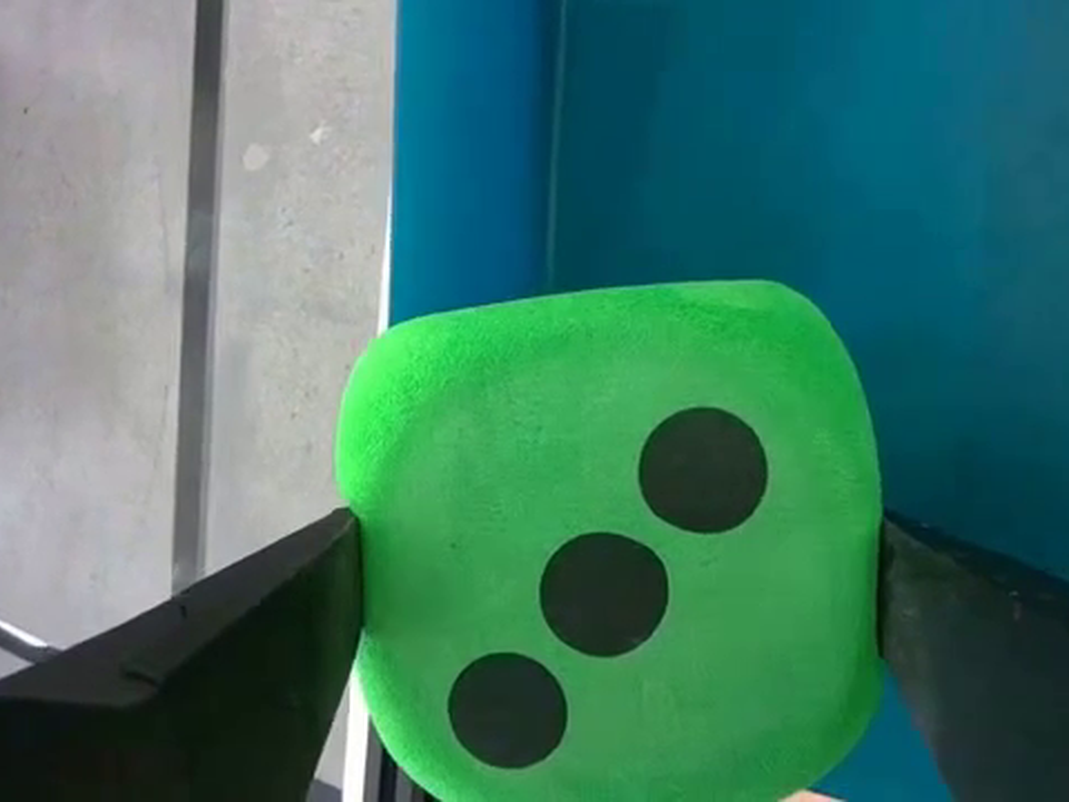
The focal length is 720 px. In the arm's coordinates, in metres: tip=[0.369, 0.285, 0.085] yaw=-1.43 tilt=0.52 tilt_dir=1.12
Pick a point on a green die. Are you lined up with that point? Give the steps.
Green die: pixel (606, 453)
Where the gripper would land: (618, 532)
Offset right in the image ≈ 0.002 m
Offset up in the image ≈ 0.014 m
Image right, in the arm's axes = (cos(yaw), sin(yaw)) = (cos(-1.43), sin(-1.43)) = (0.140, -0.990)
Image up, in the arm's axes = (-sin(yaw), cos(yaw)) = (0.990, 0.140)
Move = offset right × image right + offset up × image up = 0.002 × (0.140, -0.990) + 0.014 × (0.990, 0.140) = (0.014, 0.000) m
Target = tip + move = (0.369, 0.285) + (0.014, 0.000) = (0.383, 0.285) m
Distance to move = √(0.014² + 0.000²) = 0.014 m
Lined up (within 0.02 m)? 0.014 < 0.02, so yes
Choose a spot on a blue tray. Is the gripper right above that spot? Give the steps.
Blue tray: pixel (969, 163)
Where the gripper would land: (618, 532)
Offset right in the image ≈ 0.053 m
Offset up in the image ≈ 0.071 m
Image right, in the arm's axes = (cos(yaw), sin(yaw)) = (cos(-1.43), sin(-1.43)) = (0.140, -0.990)
Image up, in the arm's axes = (-sin(yaw), cos(yaw)) = (0.990, 0.140)
Move = offset right × image right + offset up × image up = 0.053 × (0.140, -0.990) + 0.071 × (0.990, 0.140) = (0.078, -0.043) m
Target = tip + move = (0.369, 0.285) + (0.078, -0.043) = (0.447, 0.242) m
Distance to move = √(0.078² + (-0.043)²) = 0.089 m
Lined up (within 0.02 m)? 0.089 ≥ 0.02, so no
